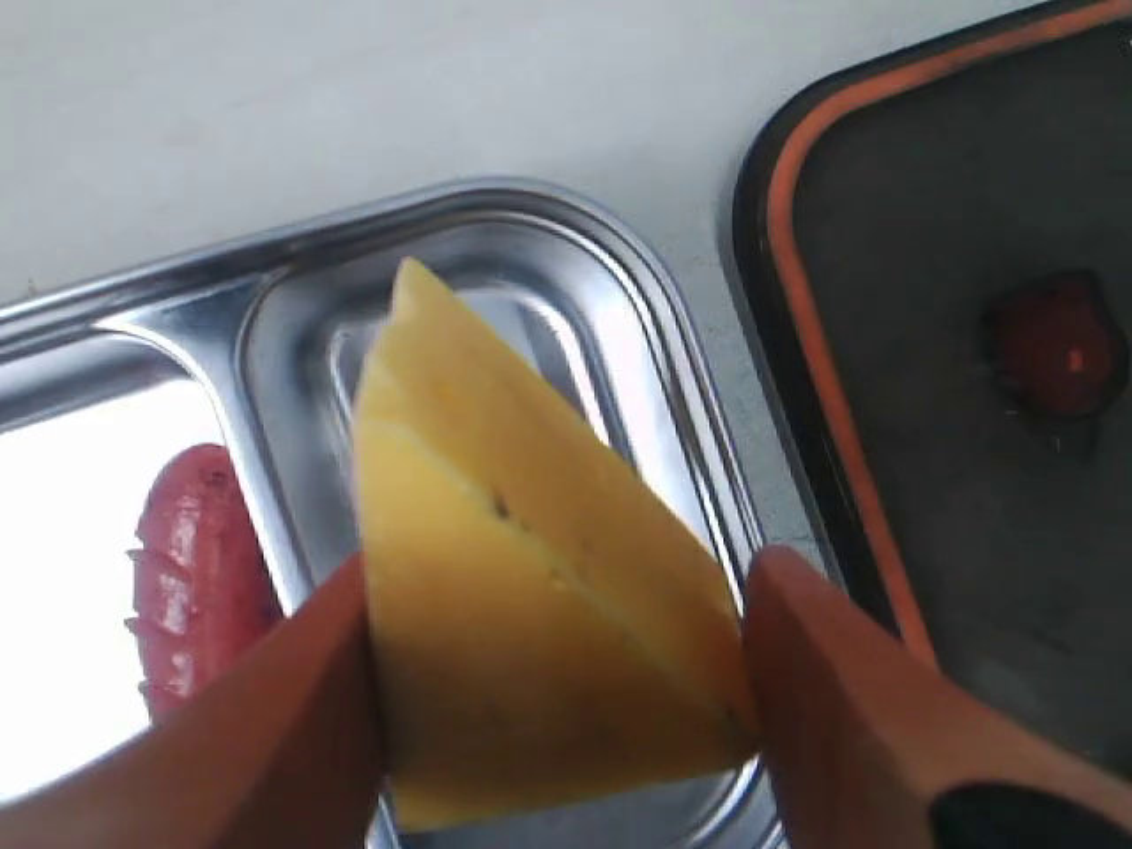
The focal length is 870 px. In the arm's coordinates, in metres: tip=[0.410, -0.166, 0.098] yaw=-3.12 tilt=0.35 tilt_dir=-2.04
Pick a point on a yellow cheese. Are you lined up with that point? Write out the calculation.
Yellow cheese: at (556, 627)
Where the gripper would land: (575, 616)
Error right in the image ~ -0.007 m
Error up in the image ~ 0.006 m
Image right, in the arm's axes = (cos(yaw), sin(yaw)) = (cos(-3.12), sin(-3.12)) = (-1.000, -0.022)
Image up, in the arm's axes = (-sin(yaw), cos(yaw)) = (0.022, -1.000)
Move = error right * image right + error up * image up = -0.007 * (-1.000, -0.022) + 0.006 * (0.022, -1.000) = (0.007, -0.006) m
Target = tip + move = (0.410, -0.166) + (0.007, -0.006) = (0.417, -0.172) m
Distance to move = sqrt(0.007**2 + (-0.006)**2) = 0.009 m
Lined up (within 0.02 m)? 0.009 < 0.02, so yes
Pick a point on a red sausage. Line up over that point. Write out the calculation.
Red sausage: at (206, 602)
Where the gripper would land: (575, 616)
Error right in the image ~ -0.066 m
Error up in the image ~ -0.019 m
Image right, in the arm's axes = (cos(yaw), sin(yaw)) = (cos(-3.12), sin(-3.12)) = (-1.000, -0.022)
Image up, in the arm's axes = (-sin(yaw), cos(yaw)) = (0.022, -1.000)
Move = error right * image right + error up * image up = -0.066 * (-1.000, -0.022) + (-0.019) * (0.022, -1.000) = (0.066, 0.020) m
Target = tip + move = (0.410, -0.166) + (0.066, 0.020) = (0.476, -0.146) m
Distance to move = sqrt(0.066**2 + 0.020**2) = 0.069 m
Already lined up (within 0.02 m)? 0.069 >= 0.02, so no
